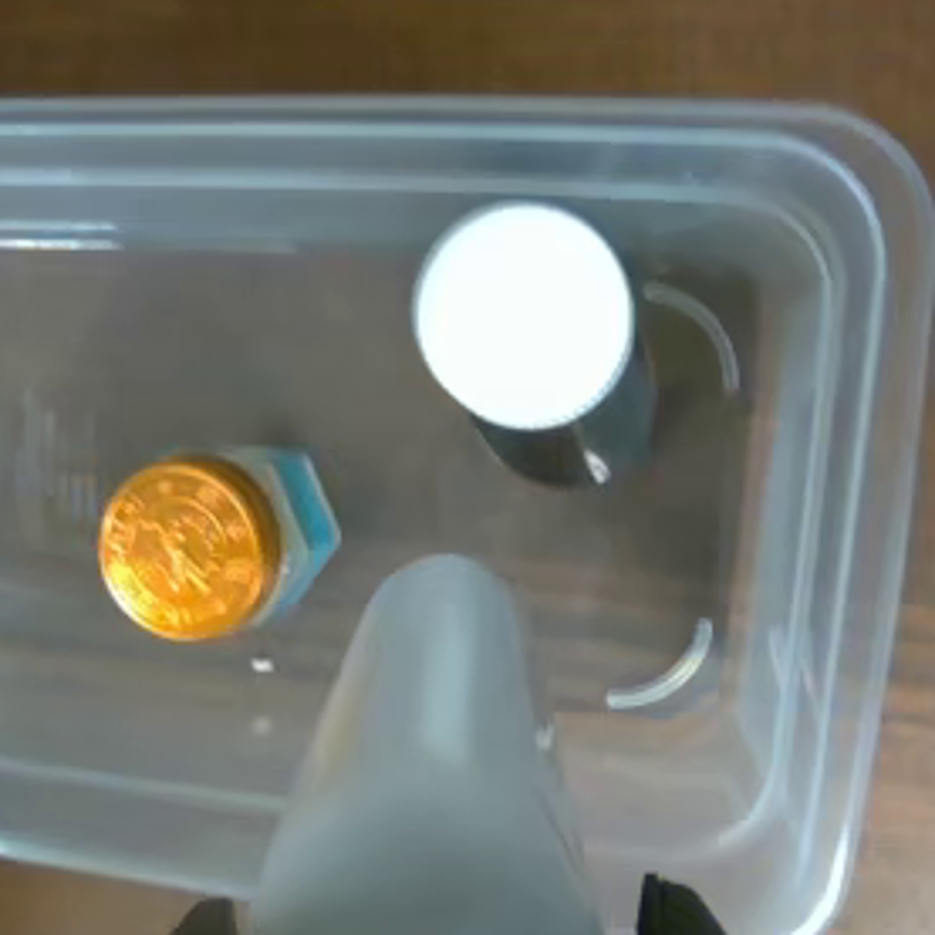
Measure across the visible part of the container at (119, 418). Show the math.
Real size ≈ 14.3 cm
Opposite edges: (110, 872), (126, 102)
Apparent size = √((126 − 110)² + (872 − 102)²) = 770 px
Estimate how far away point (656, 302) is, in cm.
25.9
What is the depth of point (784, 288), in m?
0.251
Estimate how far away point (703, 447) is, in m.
0.260
